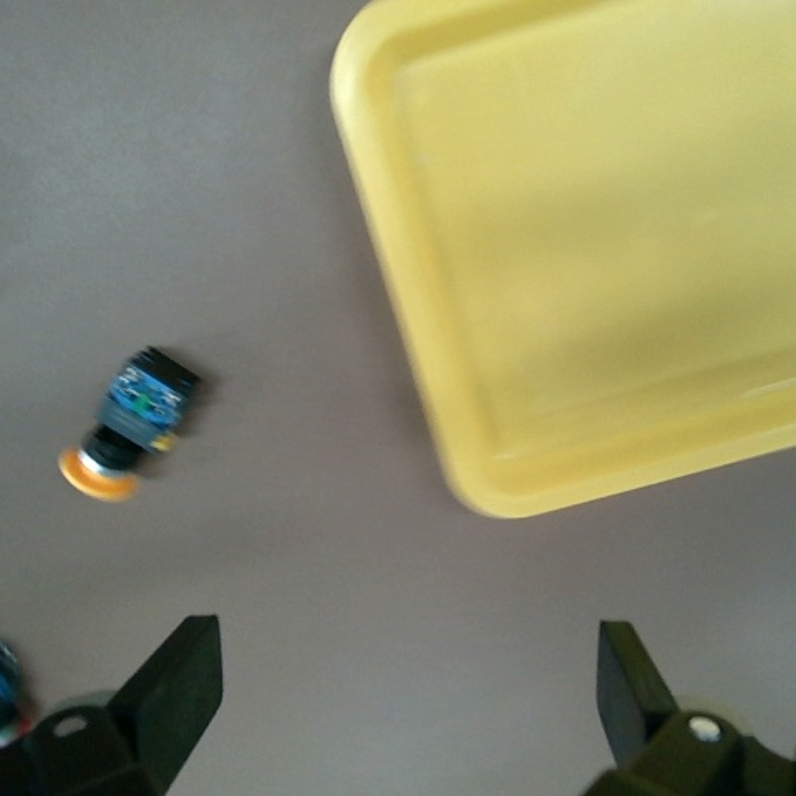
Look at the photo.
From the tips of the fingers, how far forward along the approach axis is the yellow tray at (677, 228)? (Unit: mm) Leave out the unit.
189
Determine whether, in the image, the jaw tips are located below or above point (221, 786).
above
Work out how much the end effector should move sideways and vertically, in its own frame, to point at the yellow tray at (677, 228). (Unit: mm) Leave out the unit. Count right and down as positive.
[+128, -130]
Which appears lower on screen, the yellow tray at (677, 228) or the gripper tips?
the gripper tips
